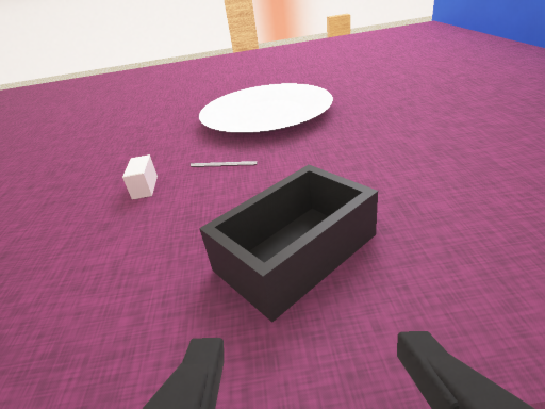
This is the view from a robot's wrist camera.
What's the distance from my viewpoint to the block at 139,177 in centimeters? Just the number.

35.6

Less than 35cm between the lens and the plate at 265,108?

no

From this vantage point, how far off is the tray at 281,227 in centimeters? Just the number.

29.2

